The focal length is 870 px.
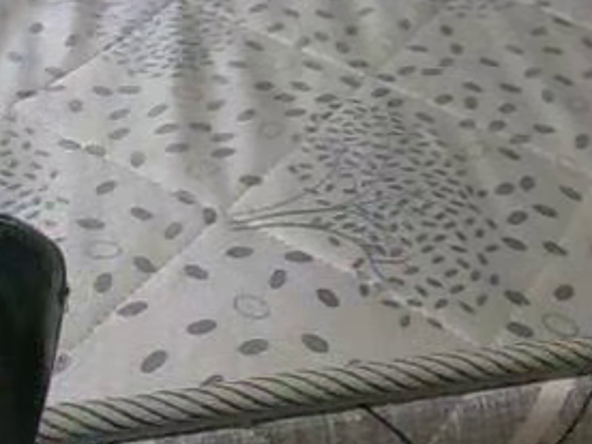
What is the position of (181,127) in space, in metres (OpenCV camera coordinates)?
(-0.043, -0.035, 0.326)

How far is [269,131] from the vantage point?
330mm

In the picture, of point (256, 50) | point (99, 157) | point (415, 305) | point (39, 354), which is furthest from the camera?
point (256, 50)

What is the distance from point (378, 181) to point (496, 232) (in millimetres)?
45

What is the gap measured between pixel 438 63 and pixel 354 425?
185 mm

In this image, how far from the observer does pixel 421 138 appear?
33.7 centimetres

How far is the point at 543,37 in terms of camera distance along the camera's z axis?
399 millimetres

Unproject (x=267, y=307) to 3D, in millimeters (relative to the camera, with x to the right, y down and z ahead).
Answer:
(-9, 26, 268)

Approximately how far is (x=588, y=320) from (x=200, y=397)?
0.127 metres

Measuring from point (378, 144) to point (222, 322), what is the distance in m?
0.106

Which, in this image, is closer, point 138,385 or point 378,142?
point 138,385

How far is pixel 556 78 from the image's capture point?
1.237 feet

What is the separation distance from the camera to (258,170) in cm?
31.3

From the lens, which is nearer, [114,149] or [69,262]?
[69,262]

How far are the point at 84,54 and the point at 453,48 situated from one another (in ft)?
0.518

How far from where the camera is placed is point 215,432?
238 mm

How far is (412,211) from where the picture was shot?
0.306 m

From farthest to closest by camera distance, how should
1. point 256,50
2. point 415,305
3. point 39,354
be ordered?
point 256,50 → point 415,305 → point 39,354

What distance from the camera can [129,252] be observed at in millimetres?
278

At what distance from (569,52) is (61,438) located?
10.98 inches

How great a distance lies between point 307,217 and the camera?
297 mm

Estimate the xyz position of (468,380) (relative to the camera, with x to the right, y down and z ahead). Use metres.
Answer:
(0.050, 0.046, 0.256)
